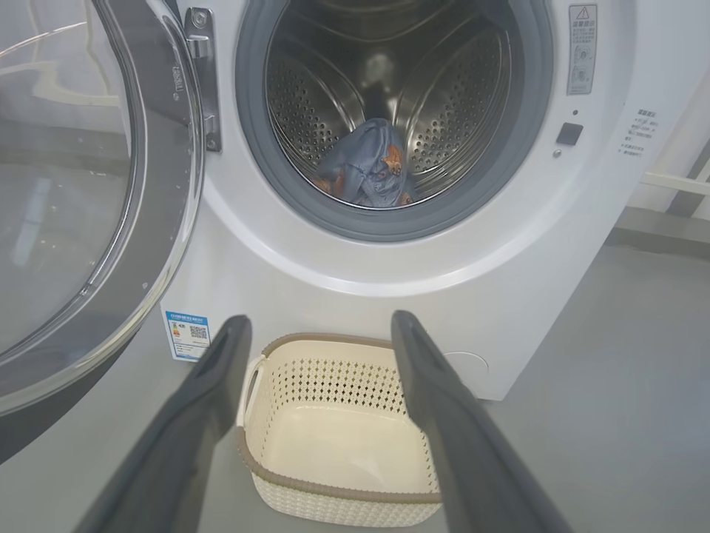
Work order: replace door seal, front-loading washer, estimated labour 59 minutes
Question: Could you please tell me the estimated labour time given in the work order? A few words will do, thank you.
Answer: 59 minutes

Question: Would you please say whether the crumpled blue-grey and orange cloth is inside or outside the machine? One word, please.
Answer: Inside

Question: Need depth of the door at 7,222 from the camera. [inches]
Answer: The camera is 8.0 inches from the door at 7,222.

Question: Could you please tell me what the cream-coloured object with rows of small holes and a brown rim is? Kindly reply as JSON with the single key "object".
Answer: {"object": "basket"}

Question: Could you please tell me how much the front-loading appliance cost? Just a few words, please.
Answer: Can't tell from the photo.

